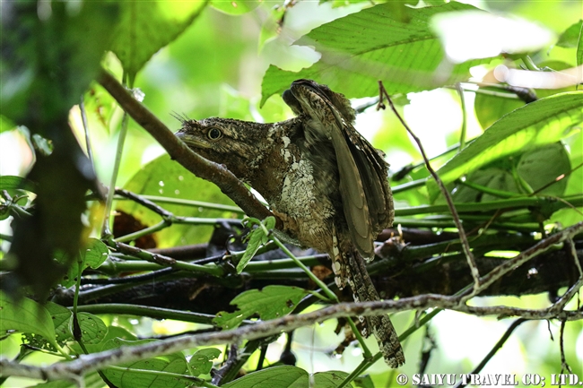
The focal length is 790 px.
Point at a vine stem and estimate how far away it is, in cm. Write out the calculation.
Position in the image: (443, 192)
Endpoints: (380, 81), (479, 287)
Apparent span = √((479 - 380)² + (287 - 81)²) = 229 px
Physical span ≈ 13.0 cm
Distance = focal length × physical span / apparent span = 790 × 13.0 / 229 = 44.8 cm
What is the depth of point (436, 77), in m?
0.69
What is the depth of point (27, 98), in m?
0.33
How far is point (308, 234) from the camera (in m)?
0.63
